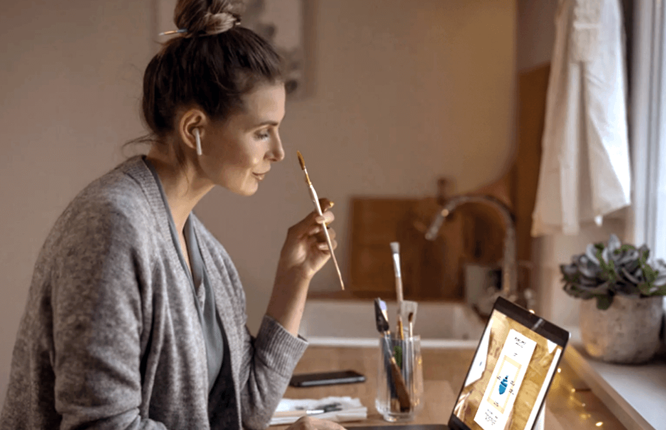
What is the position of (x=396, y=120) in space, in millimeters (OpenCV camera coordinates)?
(209, -311, 2474)

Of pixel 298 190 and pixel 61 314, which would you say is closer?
pixel 61 314

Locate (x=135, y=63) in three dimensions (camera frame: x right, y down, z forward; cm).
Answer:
(-66, -51, 249)

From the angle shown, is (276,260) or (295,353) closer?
(295,353)

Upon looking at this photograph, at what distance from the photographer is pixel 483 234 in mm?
2450

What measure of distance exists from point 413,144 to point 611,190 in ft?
3.11

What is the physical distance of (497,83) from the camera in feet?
8.06

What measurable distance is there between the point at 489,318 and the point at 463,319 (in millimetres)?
1112

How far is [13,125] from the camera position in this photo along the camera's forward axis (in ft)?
8.20

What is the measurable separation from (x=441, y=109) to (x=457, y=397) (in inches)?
54.3

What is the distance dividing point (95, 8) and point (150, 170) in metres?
1.60

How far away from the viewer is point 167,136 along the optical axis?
1134 millimetres

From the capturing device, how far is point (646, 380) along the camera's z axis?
1.36 m

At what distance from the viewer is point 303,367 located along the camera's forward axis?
64.5 inches

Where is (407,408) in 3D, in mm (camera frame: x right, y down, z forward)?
(126, 328, 1271)

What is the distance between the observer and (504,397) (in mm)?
1054

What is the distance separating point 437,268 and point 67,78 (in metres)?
1.38

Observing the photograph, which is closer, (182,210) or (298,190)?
(182,210)

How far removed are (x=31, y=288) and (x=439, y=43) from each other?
5.73 feet

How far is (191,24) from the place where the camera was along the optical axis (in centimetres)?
113

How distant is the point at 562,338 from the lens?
38.1 inches

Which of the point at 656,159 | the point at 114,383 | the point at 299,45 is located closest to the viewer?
the point at 114,383

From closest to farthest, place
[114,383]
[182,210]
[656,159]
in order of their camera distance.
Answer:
1. [114,383]
2. [182,210]
3. [656,159]
